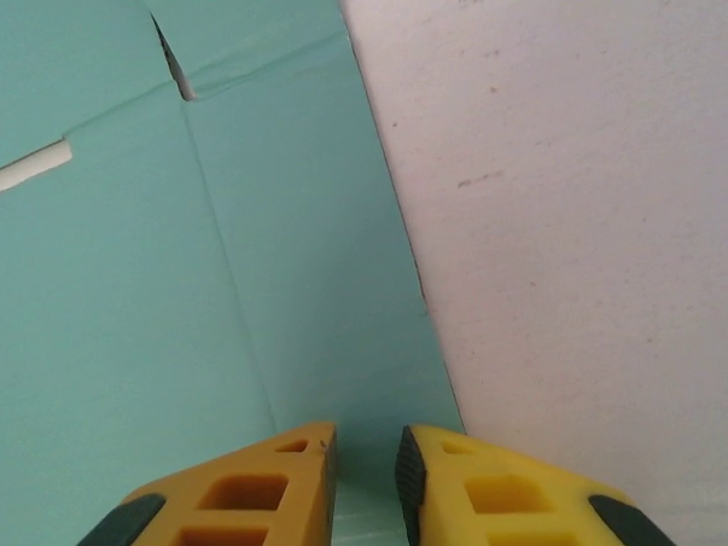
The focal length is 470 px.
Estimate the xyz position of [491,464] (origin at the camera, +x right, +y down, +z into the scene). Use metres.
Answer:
(0.020, 0.030, 0.073)

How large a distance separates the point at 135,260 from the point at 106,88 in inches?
1.53

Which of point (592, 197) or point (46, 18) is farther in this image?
point (46, 18)

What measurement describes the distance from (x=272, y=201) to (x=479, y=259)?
1.69 inches

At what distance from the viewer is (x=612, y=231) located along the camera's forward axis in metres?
0.08

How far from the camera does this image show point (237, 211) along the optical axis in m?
0.10

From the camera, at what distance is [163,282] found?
10.5cm

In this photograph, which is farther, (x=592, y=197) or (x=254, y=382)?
(x=254, y=382)

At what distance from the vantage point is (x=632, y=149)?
0.08 metres

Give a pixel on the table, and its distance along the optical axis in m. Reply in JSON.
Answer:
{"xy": [588, 225], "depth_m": 0.080}

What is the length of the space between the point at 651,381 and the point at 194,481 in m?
0.08

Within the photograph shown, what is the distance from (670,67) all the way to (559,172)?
2.4 centimetres

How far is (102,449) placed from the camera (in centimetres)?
11.4

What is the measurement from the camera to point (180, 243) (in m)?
0.10

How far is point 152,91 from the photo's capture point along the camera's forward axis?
4.03 inches

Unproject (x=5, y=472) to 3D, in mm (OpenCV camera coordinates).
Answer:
(-93, 52, 124)

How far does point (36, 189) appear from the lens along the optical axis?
113 millimetres
